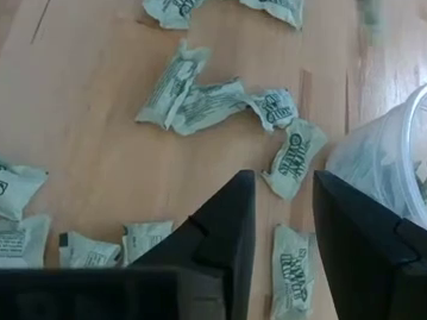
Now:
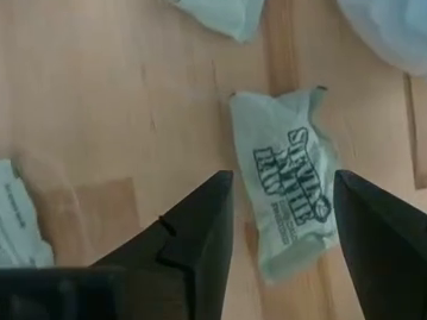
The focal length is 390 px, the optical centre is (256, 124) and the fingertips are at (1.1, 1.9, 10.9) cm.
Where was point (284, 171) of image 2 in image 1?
[292, 268]
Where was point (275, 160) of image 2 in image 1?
[290, 261]
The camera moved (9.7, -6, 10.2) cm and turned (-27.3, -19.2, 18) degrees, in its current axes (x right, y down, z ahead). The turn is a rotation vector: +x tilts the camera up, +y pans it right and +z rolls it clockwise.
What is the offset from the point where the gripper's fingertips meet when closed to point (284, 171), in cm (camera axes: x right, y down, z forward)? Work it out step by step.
Same point in image 1: (292, 268)
Lens distortion: small
Corrected for the turn = (292, 268) rotated by (27.3, 19.2, -18) degrees = (445, 41)
Parallax in x = 445 − 284 = 161 px
Pixels from centre = 445 − 256 = 189 px
Depth = (focal length × move right − pixels from centre × move ahead) ÷ parallax = (390 × 9.7 − 189 × 10.2) ÷ 161 = (3783 − 1927.8) ÷ 161 = 1855.2 ÷ 161 = 11.5 cm
Right of the camera = (x − centre x) × depth ÷ focal length = (284 − 256) × 11.5 ÷ 390 = 0.8 cm
Down from the camera = (y − centre y) × depth ÷ focal length = (171 − 124) × 11.5 ÷ 390 = 1.4 cm
Offset = (right, down, depth) − fingertips = (0.8, 1.4, 11.5) − (1.1, 1.9, 10.9) = (-0.3, -0.5, 0.6) cm
If I closed now, would that point be between the fingertips? maybe
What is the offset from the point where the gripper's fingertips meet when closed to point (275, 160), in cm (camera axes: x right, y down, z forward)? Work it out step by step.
Same point in image 1: (290, 261)
Lens distortion: small
Corrected for the turn = (290, 261) rotated by (27.3, 19.2, -18) degrees = (441, 35)
Parallax in x = 441 − 275 = 166 px
Pixels from centre = 441 − 256 = 185 px
Depth = (focal length × move right − pixels from centre × move ahead) ÷ parallax = (390 × 9.7 − 185 × 10.2) ÷ 166 = (3783 − 1887) ÷ 166 = 1896 ÷ 166 = 11.4 cm
Right of the camera = (x − centre x) × depth ÷ focal length = (275 − 256) × 11.4 ÷ 390 = 0.6 cm
Down from the camera = (y − centre y) × depth ÷ focal length = (160 − 124) × 11.4 ÷ 390 = 1.1 cm
Offset = (right, down, depth) − fingertips = (0.6, 1.1, 11.4) − (1.1, 1.9, 10.9) = (-0.5, -0.8, 0.5) cm
If I closed now, would that point be between the fingertips? maybe
